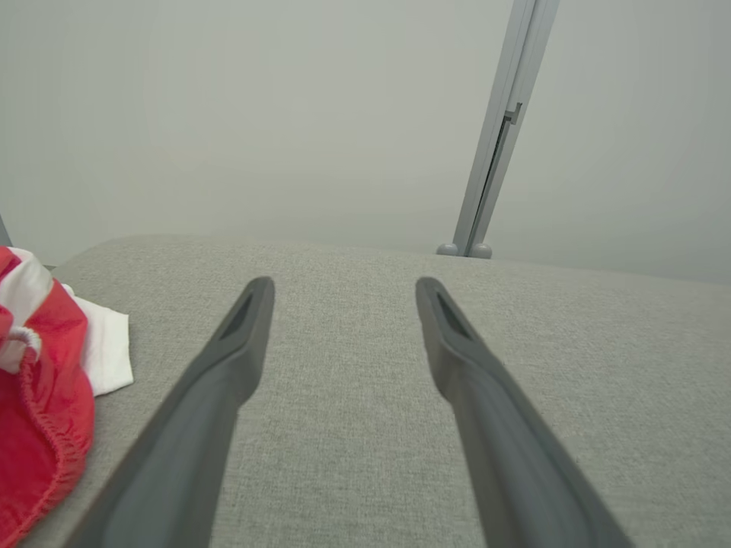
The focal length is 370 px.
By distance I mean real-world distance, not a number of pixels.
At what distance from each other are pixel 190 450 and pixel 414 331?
0.25m

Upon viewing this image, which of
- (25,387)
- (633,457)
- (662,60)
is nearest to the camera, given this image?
(25,387)

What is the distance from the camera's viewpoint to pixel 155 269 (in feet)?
1.17

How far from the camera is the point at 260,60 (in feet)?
1.90

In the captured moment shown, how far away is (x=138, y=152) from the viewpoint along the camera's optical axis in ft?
2.20

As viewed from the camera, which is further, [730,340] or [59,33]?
[59,33]

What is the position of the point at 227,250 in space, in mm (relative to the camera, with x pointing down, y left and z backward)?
(-25, 150, -400)

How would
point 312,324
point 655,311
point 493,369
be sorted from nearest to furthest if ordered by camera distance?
point 493,369 → point 312,324 → point 655,311

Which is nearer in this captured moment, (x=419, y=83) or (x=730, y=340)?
(x=730, y=340)

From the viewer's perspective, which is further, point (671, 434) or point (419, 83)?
point (419, 83)

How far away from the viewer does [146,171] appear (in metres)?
0.69

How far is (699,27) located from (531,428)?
786 millimetres

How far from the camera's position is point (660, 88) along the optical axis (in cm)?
58.5

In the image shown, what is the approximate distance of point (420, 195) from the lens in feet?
2.25

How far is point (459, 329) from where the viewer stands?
8.5 centimetres

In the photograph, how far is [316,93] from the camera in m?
0.60

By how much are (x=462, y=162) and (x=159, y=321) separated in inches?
21.54

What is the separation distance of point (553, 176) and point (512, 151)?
9.1 cm

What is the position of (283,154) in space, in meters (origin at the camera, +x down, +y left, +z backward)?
(-0.215, 0.147, -0.656)

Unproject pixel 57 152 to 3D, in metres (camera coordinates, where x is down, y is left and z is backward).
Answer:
(-0.236, 0.599, -0.681)

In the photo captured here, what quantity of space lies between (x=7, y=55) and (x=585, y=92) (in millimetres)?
986

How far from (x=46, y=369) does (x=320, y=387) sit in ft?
0.52

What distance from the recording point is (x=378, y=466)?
20.2 centimetres
